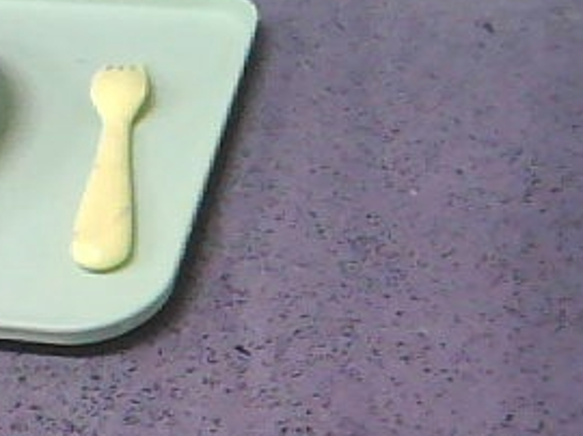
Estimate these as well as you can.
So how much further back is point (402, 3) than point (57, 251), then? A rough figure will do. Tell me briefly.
Just about 0.17 metres.

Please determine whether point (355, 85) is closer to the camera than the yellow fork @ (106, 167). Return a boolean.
False

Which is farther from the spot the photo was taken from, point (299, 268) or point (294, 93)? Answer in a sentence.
Point (294, 93) is further.

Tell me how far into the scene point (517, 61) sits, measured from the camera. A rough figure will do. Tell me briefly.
Looks like 0.52 metres.

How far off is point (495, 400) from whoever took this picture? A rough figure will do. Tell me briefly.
Close to 0.34 metres.

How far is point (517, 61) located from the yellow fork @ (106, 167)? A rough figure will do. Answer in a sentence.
I'd say 0.21 metres.

